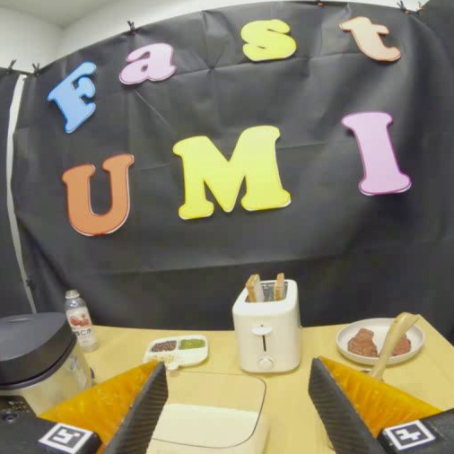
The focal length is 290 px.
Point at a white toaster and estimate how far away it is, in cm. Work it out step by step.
Pixel: (266, 319)
Opposite edges: (235, 329), (300, 324)
Span in the image = sqrt((300 - 235)**2 + (329 - 324)**2) = 65 px
Actual span ~ 12.9 cm
Distance from the camera = focal length * actual span / span in the image = 290 * 12.9 / 65 = 57.6 cm
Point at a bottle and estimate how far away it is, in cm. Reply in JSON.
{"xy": [74, 303], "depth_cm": 69.1}
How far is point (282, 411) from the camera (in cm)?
41.4
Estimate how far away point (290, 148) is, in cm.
82.8
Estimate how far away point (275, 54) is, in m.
0.803
